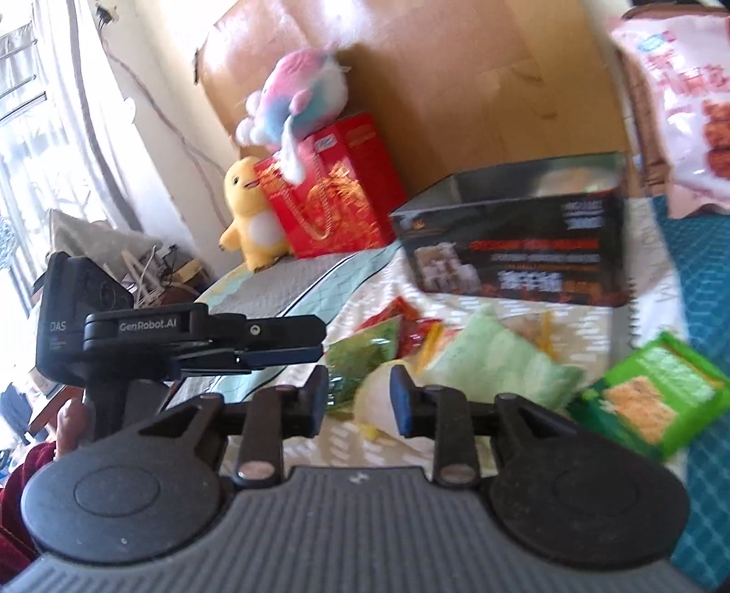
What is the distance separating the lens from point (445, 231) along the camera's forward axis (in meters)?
0.26

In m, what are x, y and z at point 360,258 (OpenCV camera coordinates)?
(0.006, -0.047, 0.466)

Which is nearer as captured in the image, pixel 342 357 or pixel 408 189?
pixel 342 357

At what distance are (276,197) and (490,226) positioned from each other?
414 mm

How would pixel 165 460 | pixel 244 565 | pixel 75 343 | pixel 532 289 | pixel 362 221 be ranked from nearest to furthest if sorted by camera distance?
pixel 244 565, pixel 165 460, pixel 75 343, pixel 532 289, pixel 362 221

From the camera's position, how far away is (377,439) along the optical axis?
0.19 meters

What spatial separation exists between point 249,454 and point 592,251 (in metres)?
0.22

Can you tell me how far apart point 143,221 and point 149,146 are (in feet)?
1.12

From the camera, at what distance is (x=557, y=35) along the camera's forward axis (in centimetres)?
24.9

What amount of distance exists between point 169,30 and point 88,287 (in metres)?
0.81

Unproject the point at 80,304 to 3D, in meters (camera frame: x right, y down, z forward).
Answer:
(-0.169, 0.007, 0.158)

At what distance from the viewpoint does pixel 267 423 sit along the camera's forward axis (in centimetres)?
7.5

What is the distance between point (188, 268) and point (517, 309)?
0.80 m

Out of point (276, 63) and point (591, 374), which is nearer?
point (591, 374)

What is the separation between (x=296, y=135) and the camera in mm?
421

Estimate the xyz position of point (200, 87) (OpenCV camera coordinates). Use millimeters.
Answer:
(-368, -487, 637)

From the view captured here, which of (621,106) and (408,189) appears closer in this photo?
(621,106)

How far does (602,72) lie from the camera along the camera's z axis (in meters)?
0.25

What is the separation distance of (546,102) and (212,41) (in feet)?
2.13

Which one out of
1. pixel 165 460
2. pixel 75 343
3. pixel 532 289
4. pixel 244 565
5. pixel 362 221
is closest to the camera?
pixel 244 565

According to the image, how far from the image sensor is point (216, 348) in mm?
155

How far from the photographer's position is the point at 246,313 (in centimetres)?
47.1

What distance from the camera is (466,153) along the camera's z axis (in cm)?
43.5
